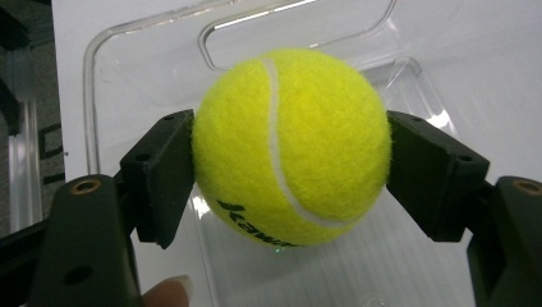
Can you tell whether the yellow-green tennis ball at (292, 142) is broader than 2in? yes
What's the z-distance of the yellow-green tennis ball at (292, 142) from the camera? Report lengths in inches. I'd estimate 3.1in.
